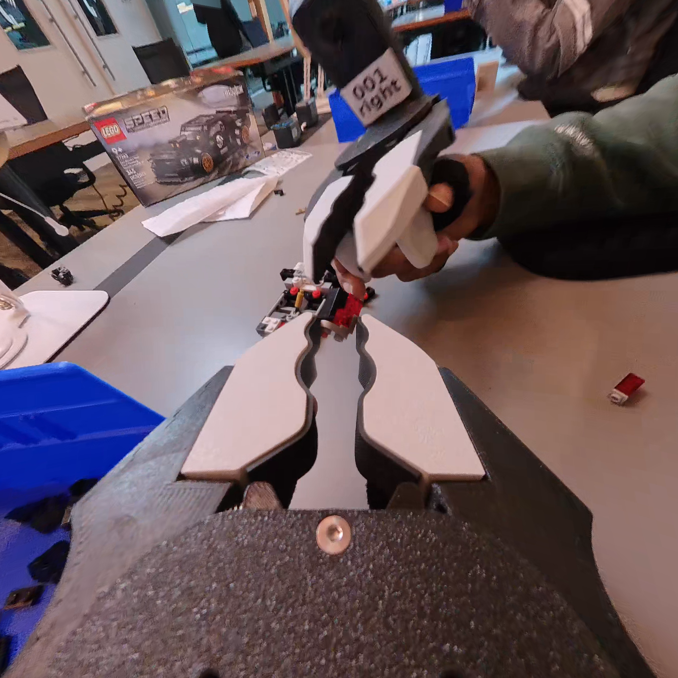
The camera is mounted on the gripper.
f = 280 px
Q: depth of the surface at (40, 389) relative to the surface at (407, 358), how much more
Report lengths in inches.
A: 1.4
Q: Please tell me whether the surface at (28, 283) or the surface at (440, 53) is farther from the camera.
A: surface at (440, 53)
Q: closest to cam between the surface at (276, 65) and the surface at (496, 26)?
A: surface at (496, 26)
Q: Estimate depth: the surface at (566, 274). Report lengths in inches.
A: 9.5
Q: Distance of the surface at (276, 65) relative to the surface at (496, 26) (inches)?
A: 115.4
